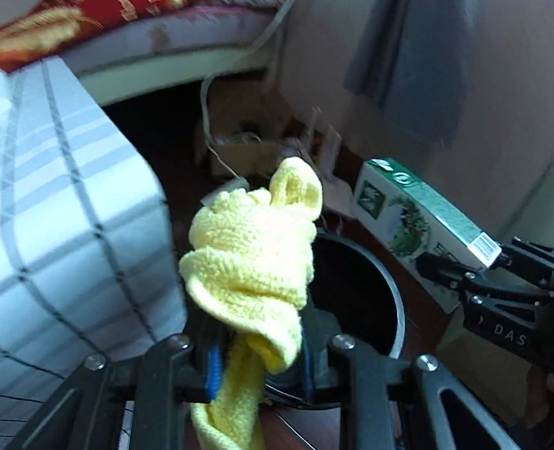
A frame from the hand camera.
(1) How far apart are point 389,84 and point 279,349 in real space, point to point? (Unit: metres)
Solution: Just about 0.629 metres.
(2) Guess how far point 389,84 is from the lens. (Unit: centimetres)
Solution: The camera is 53.5 centimetres from point 389,84.
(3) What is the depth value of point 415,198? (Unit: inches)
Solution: I'd say 7.3 inches.
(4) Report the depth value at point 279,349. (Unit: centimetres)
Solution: 8.1 centimetres.
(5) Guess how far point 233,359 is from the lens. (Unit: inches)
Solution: It's roughly 3.6 inches from the lens.
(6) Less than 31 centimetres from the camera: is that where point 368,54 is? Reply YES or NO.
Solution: NO.
